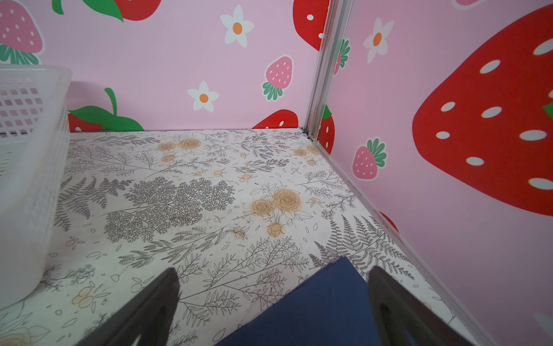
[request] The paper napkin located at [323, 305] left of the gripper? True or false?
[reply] false
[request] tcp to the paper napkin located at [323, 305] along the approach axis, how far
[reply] about 50 millimeters
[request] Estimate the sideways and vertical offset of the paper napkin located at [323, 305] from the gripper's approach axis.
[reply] right 50 millimeters / down 108 millimeters
